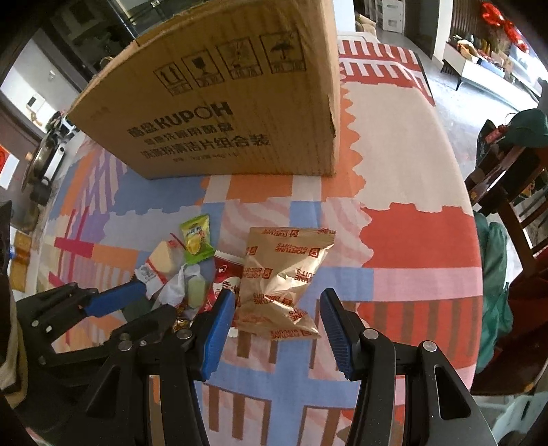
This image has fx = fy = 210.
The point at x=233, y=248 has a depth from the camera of 176 millimeters.
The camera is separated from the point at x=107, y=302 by 115 millimeters.
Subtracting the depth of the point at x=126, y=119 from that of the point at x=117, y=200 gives 129 millimeters.
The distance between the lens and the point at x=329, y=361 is 131 millimeters.
